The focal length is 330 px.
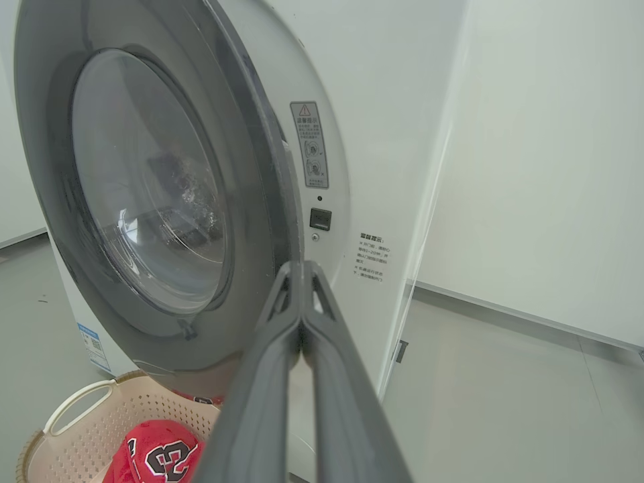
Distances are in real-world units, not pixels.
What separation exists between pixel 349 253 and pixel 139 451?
40.4cm

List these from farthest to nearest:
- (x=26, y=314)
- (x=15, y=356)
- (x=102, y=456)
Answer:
1. (x=26, y=314)
2. (x=15, y=356)
3. (x=102, y=456)

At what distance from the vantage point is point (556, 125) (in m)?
0.739

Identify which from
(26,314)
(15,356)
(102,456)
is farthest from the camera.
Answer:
(26,314)

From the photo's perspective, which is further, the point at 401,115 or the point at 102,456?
the point at 102,456

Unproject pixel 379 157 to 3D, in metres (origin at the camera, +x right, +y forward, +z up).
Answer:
(0.045, 0.277, 0.067)

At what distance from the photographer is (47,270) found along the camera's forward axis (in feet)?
3.167

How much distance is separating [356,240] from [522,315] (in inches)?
31.20

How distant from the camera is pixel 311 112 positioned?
0.297m

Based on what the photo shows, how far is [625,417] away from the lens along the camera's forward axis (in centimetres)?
69.6

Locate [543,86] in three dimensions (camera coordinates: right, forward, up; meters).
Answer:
(0.451, 0.726, 0.315)

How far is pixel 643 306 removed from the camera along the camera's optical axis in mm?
774

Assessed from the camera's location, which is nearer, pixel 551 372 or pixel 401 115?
pixel 401 115

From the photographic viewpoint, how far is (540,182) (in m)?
0.783

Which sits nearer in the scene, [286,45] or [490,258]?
[286,45]

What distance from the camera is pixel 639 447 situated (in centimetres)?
63.1

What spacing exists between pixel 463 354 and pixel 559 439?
24.8 centimetres

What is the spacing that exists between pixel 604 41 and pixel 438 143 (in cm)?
66.6

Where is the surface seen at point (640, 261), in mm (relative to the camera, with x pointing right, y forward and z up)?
(693, 753, -44)

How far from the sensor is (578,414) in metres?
0.696

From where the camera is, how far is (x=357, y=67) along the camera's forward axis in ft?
0.869

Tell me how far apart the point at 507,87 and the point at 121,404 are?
3.146ft

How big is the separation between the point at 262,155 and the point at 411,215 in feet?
0.442
